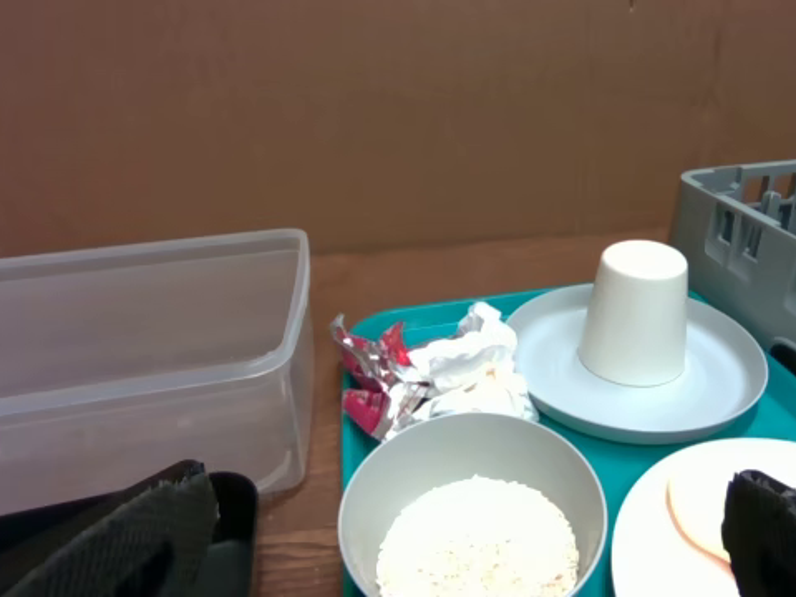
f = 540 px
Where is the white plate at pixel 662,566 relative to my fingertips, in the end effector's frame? right by 9.0 cm, down by 15.1 cm, forward by 10.1 cm
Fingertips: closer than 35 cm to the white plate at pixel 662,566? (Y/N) Y
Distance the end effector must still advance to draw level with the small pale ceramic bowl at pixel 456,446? 16.0 cm
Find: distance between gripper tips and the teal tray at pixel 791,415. 33.4 cm
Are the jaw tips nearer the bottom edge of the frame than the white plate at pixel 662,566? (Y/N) N
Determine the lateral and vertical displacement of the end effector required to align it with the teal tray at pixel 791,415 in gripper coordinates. right by 21.0 cm, down by 15.0 cm
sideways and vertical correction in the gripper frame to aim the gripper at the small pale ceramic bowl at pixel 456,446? left by 0.8 cm, down by 13.1 cm
